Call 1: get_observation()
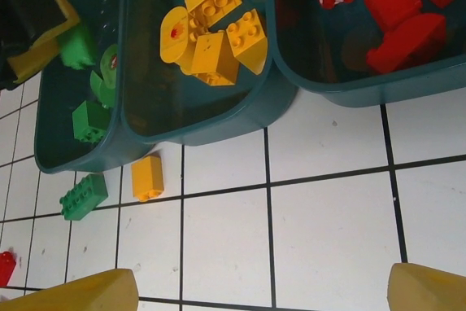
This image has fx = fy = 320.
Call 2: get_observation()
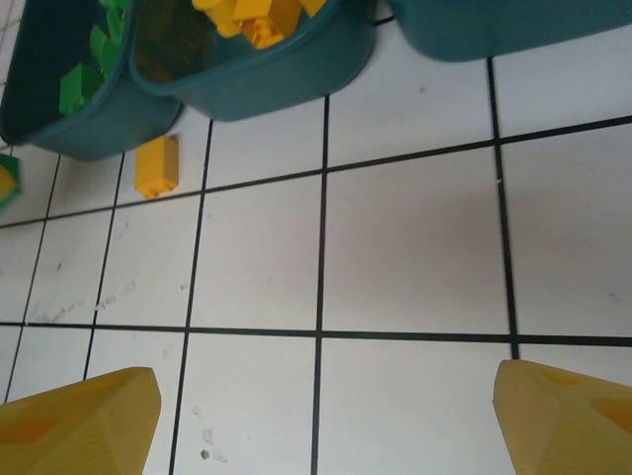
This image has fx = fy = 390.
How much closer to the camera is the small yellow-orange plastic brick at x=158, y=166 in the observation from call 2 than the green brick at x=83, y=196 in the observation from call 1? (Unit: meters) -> 0.088 metres
